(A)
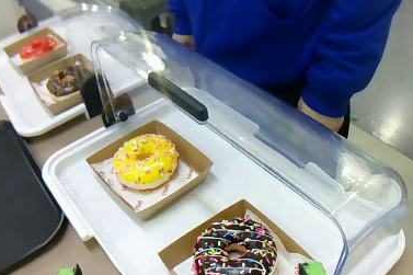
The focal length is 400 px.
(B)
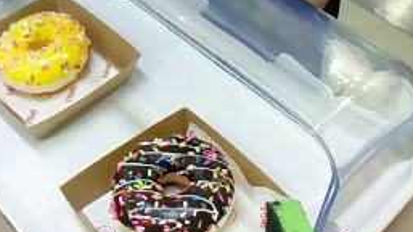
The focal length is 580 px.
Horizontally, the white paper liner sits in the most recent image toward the left.
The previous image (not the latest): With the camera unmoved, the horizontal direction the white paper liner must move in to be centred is right.
